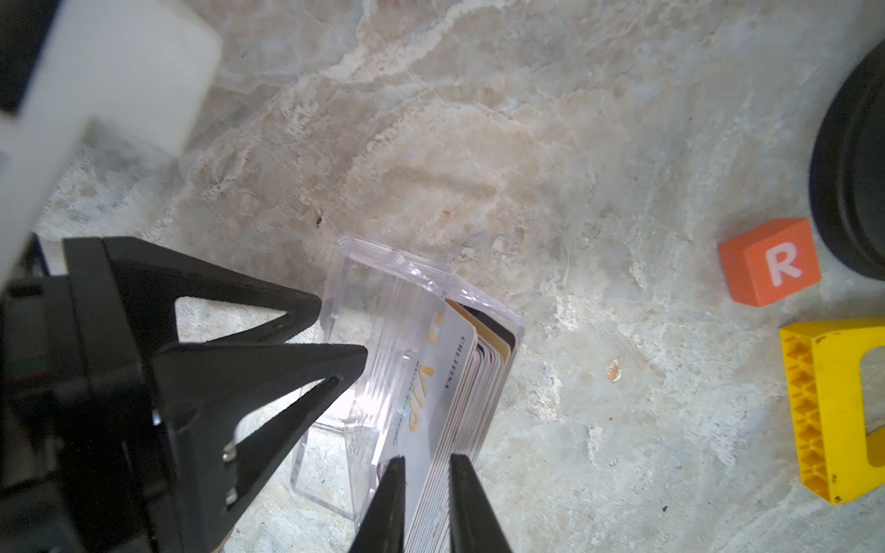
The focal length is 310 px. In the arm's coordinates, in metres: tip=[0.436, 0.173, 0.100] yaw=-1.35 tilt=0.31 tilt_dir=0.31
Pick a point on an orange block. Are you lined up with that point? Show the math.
Orange block: at (769, 260)
Spot straight below the gripper: (428, 369)
Offset right in the picture ~ 0.160 m
Offset up in the picture ~ 0.059 m
Picture right, in the arm's axes = (cos(yaw), sin(yaw)) = (cos(-1.35), sin(-1.35)) = (0.219, -0.976)
Picture up, in the arm's axes = (-sin(yaw), cos(yaw)) = (0.976, 0.219)
Move = offset right * picture right + offset up * picture up = 0.160 * (0.219, -0.976) + 0.059 * (0.976, 0.219) = (0.093, -0.143) m
New position = tip + move = (0.436, 0.173) + (0.093, -0.143) = (0.529, 0.030) m
Length of the move = sqrt(0.093**2 + (-0.143)**2) = 0.171 m
Lined up (within 0.02 m)? 0.171 >= 0.02, so no
